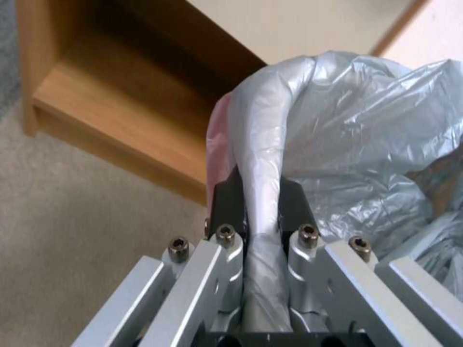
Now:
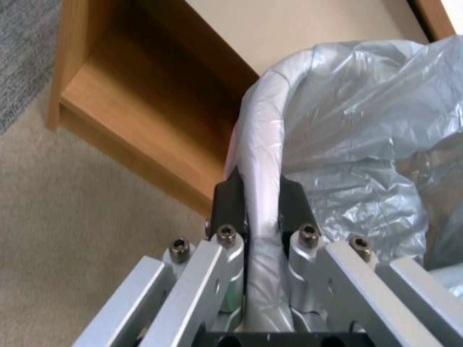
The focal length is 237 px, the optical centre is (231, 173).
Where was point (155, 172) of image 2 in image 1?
[142, 164]
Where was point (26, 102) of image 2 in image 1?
[4, 112]
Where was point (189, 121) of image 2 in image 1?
[174, 108]
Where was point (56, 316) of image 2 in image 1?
[44, 320]
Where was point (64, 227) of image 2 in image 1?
[50, 230]
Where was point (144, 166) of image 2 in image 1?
[131, 160]
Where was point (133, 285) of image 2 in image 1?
on the gripper
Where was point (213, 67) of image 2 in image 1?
[197, 53]
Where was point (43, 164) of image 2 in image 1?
[24, 171]
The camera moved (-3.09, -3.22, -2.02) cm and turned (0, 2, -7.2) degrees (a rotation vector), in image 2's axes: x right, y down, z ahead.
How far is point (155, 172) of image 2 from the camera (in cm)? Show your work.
Match in image 1: (142, 164)
Lens distortion: small
Without the rotation = (142, 164) rotated by (0, -2, 7.2) degrees = (134, 152)
Parallax in x = 134 - 155 = -21 px
Pixels from centre = 134 - 231 = -97 px
Depth = (focal length * move right - pixels from centre * move ahead) / parallax = (237 * (-3.09) - (-97) * (-2.02)) / (-21) = (-732.33 - 195.94) / (-21) = -928.27 / (-21) = 44.2 cm
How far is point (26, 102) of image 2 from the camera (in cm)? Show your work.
Match in image 1: (4, 112)
Lens distortion: small, but non-square pixels can throw off triangulation
Depth by eye ≈ 37.7 cm
